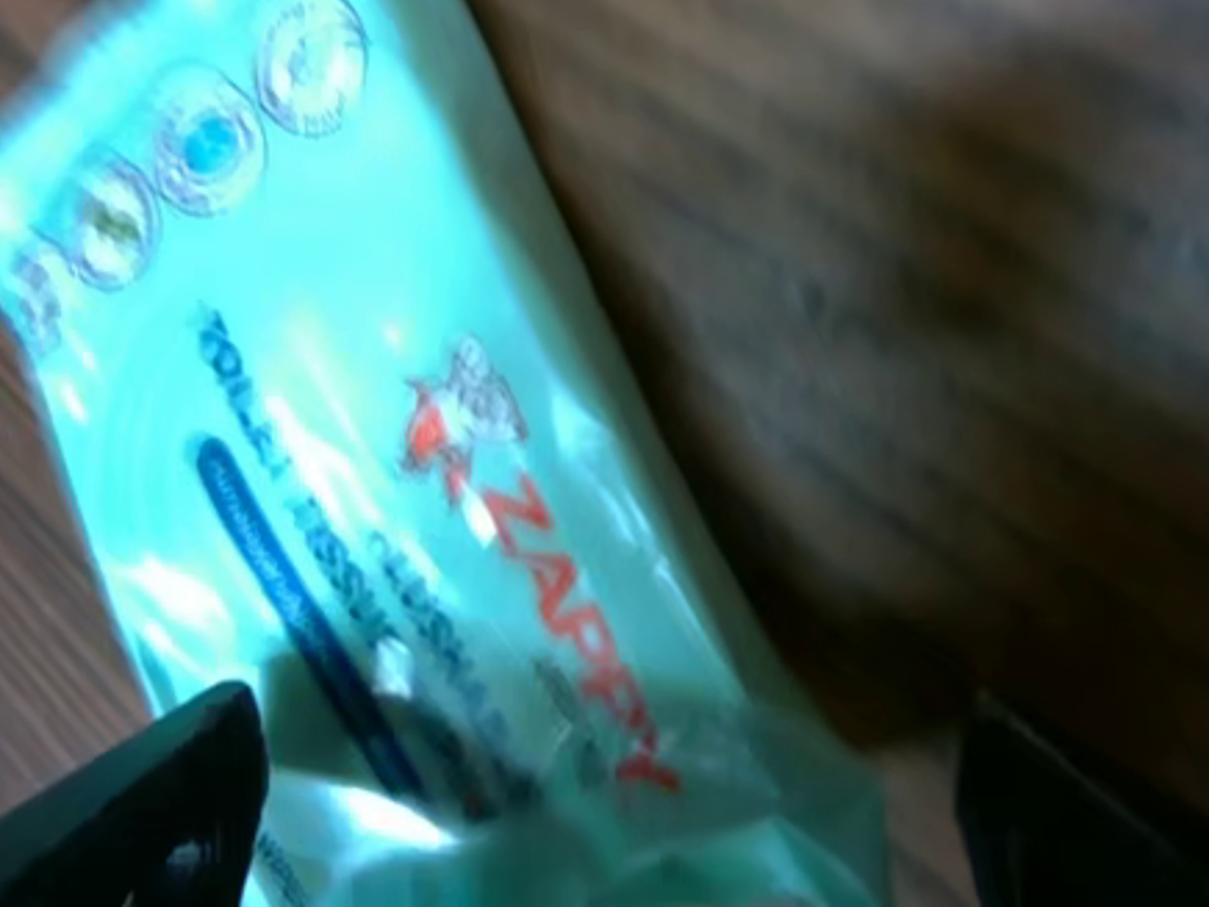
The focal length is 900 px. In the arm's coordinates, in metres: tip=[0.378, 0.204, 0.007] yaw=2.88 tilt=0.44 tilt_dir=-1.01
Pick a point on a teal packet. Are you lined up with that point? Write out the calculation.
Teal packet: at (397, 536)
Where the gripper would land: (605, 733)
Gap right in the image ≈ -0.018 m
Gap up in the image ≈ 0.022 m
Image right, in the arm's axes = (cos(yaw), sin(yaw)) = (cos(2.88), sin(2.88)) = (-0.966, 0.259)
Image up, in the arm's axes = (-sin(yaw), cos(yaw)) = (-0.259, -0.966)
Move = gap right × image right + gap up × image up = -0.018 × (-0.966, 0.259) + 0.022 × (-0.259, -0.966) = (0.012, -0.026) m
New position = tip + move = (0.378, 0.204) + (0.012, -0.026) = (0.390, 0.178) m
Distance to move = √(0.012² + (-0.026)²) = 0.029 m
Lined up (within 0.02 m)? 0.029 ≥ 0.02, so no
